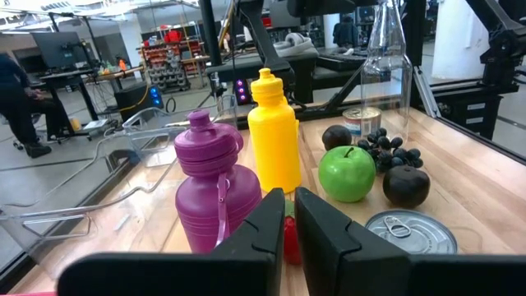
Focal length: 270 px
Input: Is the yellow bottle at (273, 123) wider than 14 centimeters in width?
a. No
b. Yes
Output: a
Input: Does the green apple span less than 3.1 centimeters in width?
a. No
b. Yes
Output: a
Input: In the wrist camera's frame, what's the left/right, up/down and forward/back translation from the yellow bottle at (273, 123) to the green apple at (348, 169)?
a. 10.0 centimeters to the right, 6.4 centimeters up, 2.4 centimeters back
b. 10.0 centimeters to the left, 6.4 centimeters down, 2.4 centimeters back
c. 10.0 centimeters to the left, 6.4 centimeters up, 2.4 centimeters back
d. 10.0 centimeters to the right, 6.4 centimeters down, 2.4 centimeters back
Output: d
